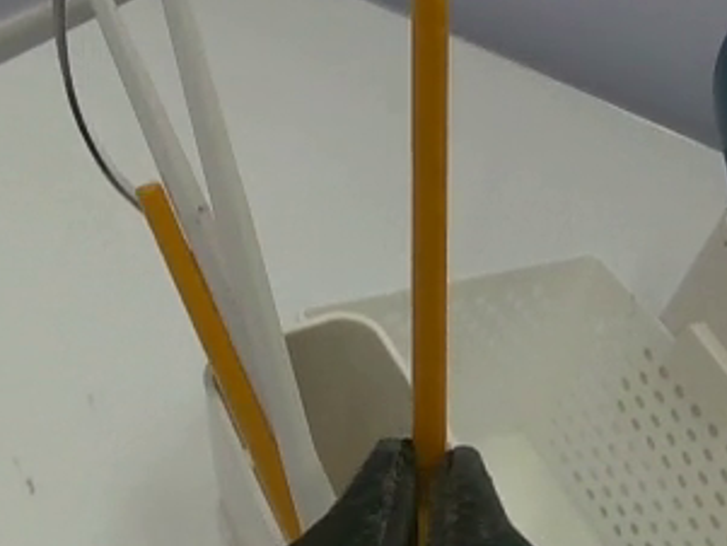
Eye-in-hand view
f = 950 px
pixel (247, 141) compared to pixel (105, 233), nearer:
Pixel (105, 233).
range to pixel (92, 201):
0.470 m.
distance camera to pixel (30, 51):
0.561 m.
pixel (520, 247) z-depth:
0.503 m.
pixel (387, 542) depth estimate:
0.101 m.
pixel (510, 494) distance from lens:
0.363 m.
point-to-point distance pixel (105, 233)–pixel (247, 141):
0.111 m.
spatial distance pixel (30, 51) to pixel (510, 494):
0.375 m.
